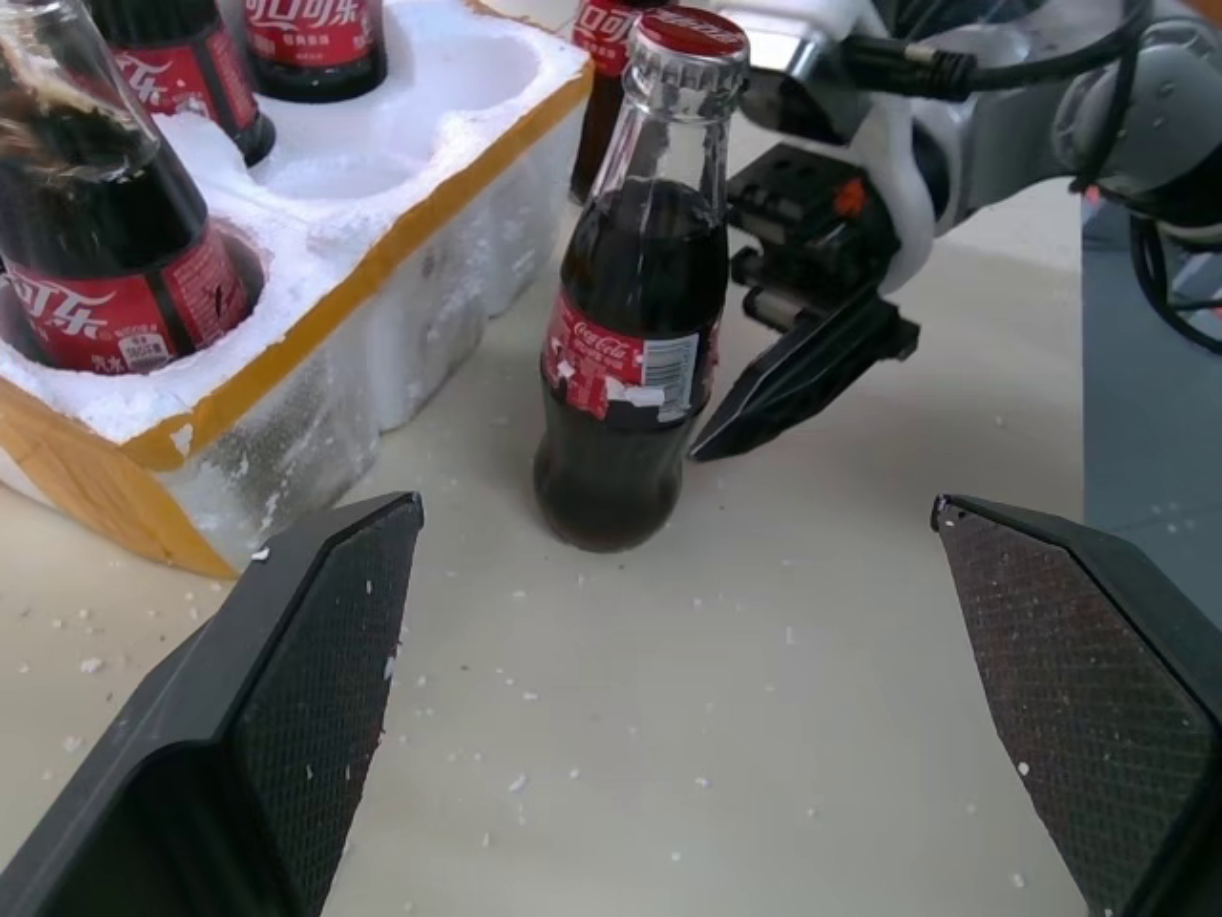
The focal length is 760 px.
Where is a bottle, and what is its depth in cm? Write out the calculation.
Location: (631, 344)
Opposite edges: (562, 266), (724, 293)
Size in pixels = √((724 - 562)² + (293 - 266)²) = 164 px
Physical size ≈ 4.5 cm
Distance = focal length × physical size / size in pixels = 760 × 4.5 / 164 = 20.9 cm
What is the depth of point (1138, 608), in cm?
6.7
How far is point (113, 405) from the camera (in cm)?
18.3
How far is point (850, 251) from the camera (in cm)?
23.8
